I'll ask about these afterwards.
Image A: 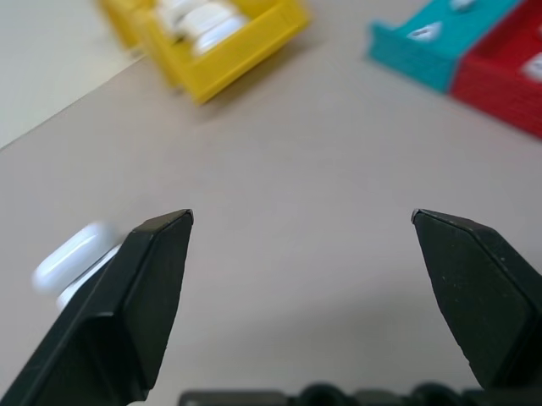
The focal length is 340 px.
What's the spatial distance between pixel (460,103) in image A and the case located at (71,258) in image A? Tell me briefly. Looks like 27.2 centimeters.
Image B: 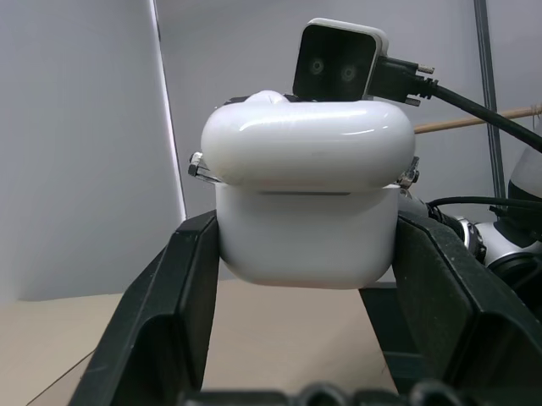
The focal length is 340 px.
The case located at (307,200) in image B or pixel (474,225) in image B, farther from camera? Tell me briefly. Farther: pixel (474,225) in image B
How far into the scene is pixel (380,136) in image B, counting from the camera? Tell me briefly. Depth: 7.0 centimeters.
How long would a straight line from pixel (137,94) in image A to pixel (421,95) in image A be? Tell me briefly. Roughly 23.1 centimeters.
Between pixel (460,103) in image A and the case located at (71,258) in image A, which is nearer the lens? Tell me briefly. Going with the case located at (71,258) in image A.
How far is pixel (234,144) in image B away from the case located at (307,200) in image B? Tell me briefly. Somewhere around 2.4 centimeters.
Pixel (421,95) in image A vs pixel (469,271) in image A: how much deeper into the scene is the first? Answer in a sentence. It's 16.4 centimeters farther away.
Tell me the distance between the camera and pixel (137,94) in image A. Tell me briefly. Estimated at 29.0 centimeters.
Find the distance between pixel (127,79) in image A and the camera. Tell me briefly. Roughly 30.3 centimeters from the viewpoint.
